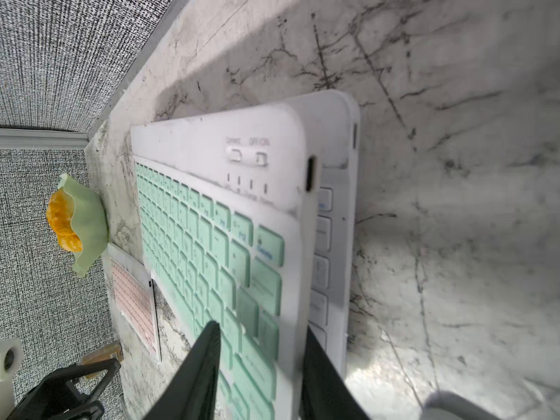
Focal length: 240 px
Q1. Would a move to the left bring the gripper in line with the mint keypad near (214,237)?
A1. Yes

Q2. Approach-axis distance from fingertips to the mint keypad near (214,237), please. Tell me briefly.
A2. Around 0.032 m forward.

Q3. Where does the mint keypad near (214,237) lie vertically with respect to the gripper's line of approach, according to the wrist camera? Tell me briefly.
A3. Shift 0.024 m up to line up.

